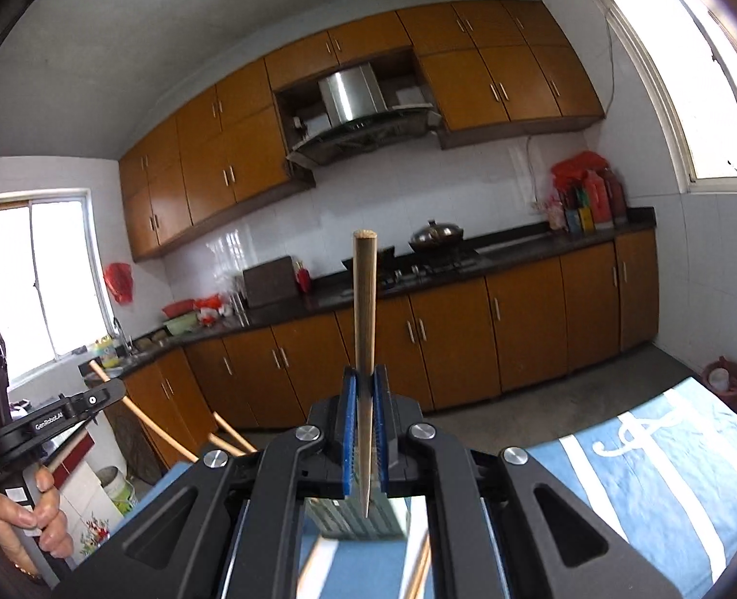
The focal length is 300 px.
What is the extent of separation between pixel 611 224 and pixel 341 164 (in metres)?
1.767

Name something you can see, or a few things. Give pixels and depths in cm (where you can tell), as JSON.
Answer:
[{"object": "blue striped tablecloth", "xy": [656, 473]}, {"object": "green holder", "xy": [356, 522], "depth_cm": 31.2}, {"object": "chopstick", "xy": [364, 294], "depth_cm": 9.7}]

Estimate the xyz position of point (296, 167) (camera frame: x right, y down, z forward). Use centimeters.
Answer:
(-43.0, -79.0, 162.7)

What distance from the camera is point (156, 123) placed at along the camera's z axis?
1608 mm

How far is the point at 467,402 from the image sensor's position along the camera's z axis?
1489mm

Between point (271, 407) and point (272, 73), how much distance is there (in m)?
2.103

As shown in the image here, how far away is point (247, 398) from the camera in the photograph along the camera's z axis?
5.602ft

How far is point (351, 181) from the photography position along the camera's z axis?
6.138 feet

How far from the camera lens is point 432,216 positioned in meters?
1.833

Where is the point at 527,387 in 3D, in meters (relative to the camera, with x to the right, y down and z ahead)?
(0.908, 0.501, 1.482)

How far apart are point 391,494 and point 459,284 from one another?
1.353 meters

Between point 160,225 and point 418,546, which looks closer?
point 418,546

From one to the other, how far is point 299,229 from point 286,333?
810mm

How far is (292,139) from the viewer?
1.642 meters

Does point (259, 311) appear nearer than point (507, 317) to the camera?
No

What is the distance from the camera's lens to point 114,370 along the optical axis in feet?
4.266

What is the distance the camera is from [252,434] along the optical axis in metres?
1.769

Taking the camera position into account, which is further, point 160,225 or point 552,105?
point 160,225
